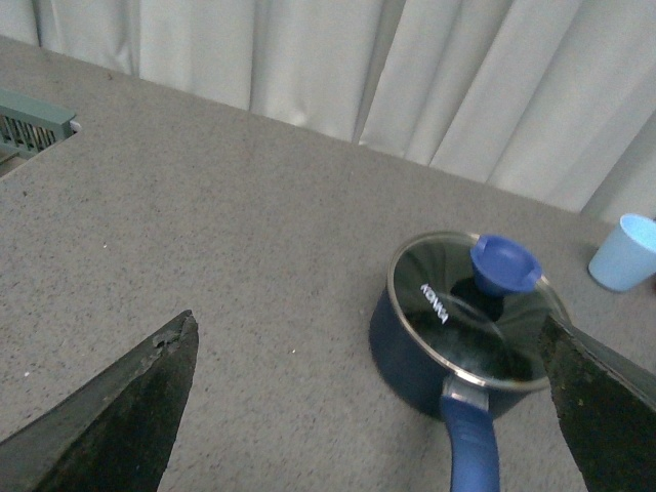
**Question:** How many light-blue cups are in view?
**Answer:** One

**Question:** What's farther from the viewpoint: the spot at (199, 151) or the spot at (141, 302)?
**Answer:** The spot at (199, 151) is further away.

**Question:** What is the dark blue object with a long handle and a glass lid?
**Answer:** A cooking pot

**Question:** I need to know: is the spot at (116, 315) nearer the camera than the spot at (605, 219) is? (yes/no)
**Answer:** yes

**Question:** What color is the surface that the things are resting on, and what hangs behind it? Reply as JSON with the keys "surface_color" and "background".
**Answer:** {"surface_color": "grey", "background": "white curtain"}

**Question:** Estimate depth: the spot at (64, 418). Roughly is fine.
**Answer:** The camera is 0.07 m from the spot at (64, 418).

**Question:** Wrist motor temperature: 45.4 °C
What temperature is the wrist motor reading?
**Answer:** The wrist motor is reading 45.4 °C.

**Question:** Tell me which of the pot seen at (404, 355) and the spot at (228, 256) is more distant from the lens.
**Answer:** The spot at (228, 256), I'd say.

